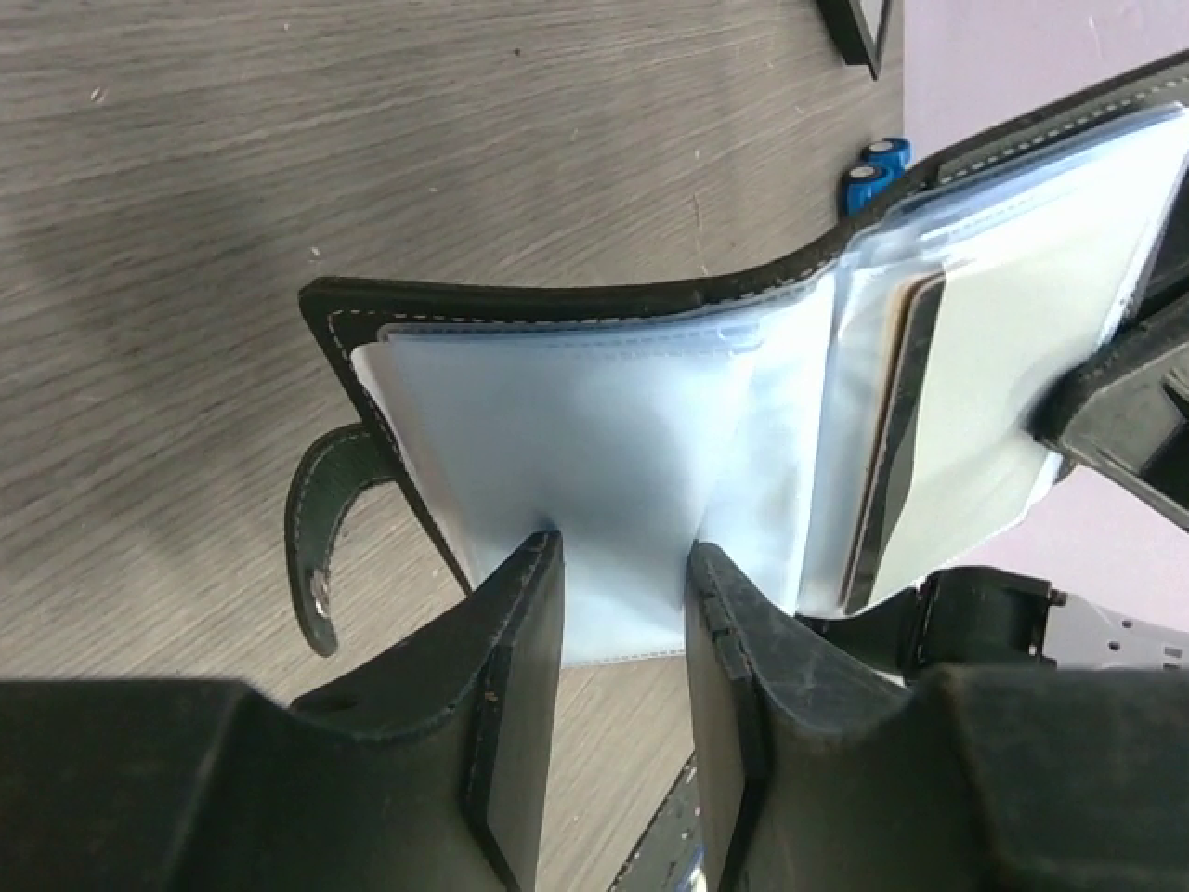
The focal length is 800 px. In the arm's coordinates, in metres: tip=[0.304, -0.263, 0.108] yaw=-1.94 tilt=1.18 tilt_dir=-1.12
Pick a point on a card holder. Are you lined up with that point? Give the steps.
Card holder: at (400, 326)
Going straight down, the gripper lands at: (616, 546)
Gap right in the picture ≈ -0.042 m
Gap up in the picture ≈ 0.041 m
Picture right, in the arm's axes = (cos(yaw), sin(yaw)) = (cos(-1.94), sin(-1.94)) = (-0.361, -0.933)
Picture up, in the arm's axes = (-sin(yaw), cos(yaw)) = (0.933, -0.361)
Move = gap right * picture right + gap up * picture up = -0.042 * (-0.361, -0.933) + 0.041 * (0.933, -0.361) = (0.053, 0.024) m
New position = tip + move = (0.304, -0.263) + (0.053, 0.024) = (0.357, -0.239) m
Distance to move = sqrt(0.053^2 + 0.024^2) = 0.058 m
Lined up (within 0.02 m)? 0.058 >= 0.02, so no
